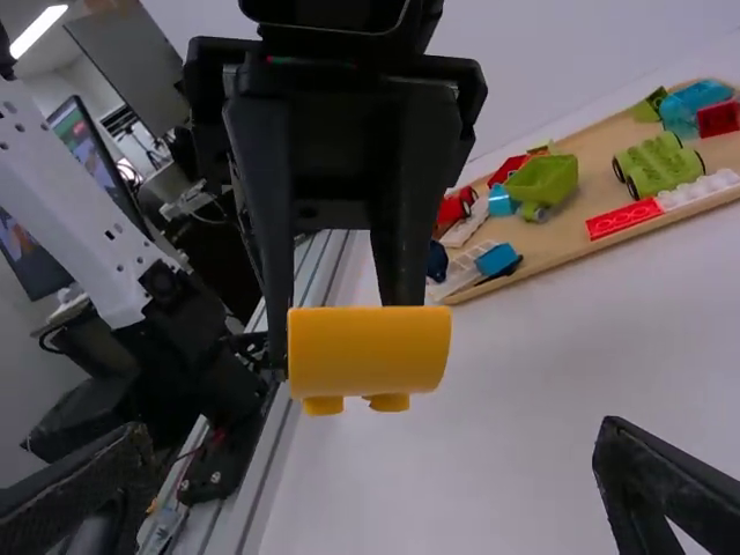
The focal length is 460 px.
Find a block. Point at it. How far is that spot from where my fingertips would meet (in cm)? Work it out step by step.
Where the fingertips would meet: at (374, 449), depth: about 9.5 cm
Block: at (368, 350), depth: about 8.7 cm
Forward = object depth - fingertip depth = 8.7 - 9.5 = -0.8 cm
Right of the fingertips: about -0.1 cm
Down from the fingertips: about -2.2 cm
Distance = sqrt(forward^2 + right^2 + down^2) = sqrt((-0.8)^2 + (-0.1)^2 + (-2.2)^2) = 2.3 cm
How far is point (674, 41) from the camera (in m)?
0.643
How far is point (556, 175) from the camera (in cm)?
49.4
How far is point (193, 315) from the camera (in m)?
0.409
